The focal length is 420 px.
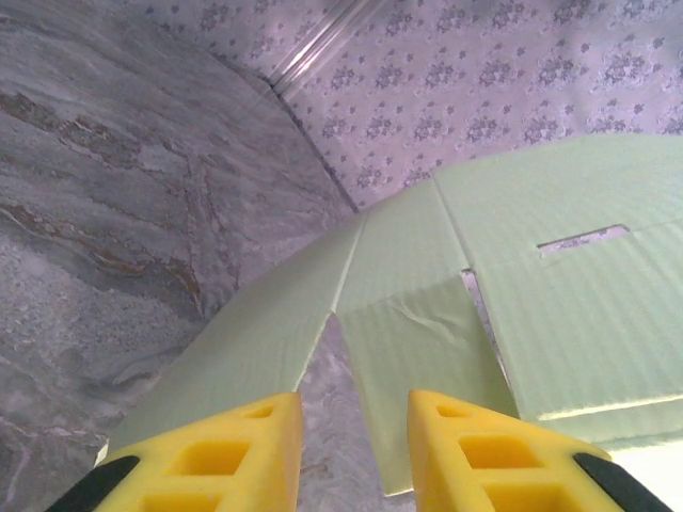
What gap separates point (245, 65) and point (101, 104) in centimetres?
42.9

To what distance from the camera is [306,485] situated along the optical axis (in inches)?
10.64

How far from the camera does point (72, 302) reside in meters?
0.221

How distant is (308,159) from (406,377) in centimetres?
55.8

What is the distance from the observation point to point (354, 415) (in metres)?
0.355

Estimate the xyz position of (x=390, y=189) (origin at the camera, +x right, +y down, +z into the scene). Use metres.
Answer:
(0.076, -0.118, 0.735)

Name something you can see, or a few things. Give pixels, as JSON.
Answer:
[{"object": "sheet", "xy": [566, 299]}]

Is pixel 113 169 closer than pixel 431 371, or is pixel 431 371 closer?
pixel 431 371

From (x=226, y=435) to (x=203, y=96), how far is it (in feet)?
1.626

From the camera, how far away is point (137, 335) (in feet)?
0.787

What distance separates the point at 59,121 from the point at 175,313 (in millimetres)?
161

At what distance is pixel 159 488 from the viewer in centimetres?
5.8

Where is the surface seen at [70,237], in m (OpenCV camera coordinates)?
(-0.162, -0.011, 0.244)

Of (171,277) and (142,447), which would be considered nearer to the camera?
(142,447)

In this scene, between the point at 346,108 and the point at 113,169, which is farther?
the point at 346,108

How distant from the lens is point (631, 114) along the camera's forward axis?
579 millimetres

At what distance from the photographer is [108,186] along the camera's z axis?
29.0 centimetres

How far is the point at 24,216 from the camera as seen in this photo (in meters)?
0.229
